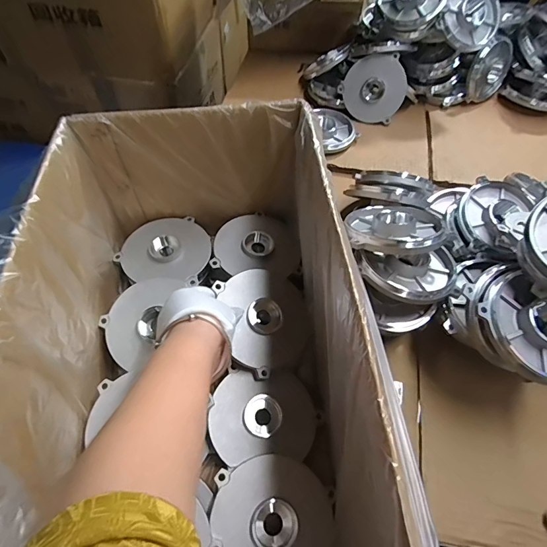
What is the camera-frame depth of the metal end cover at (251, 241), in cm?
50.1
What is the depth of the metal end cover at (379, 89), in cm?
70.9
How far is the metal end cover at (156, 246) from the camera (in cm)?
49.3
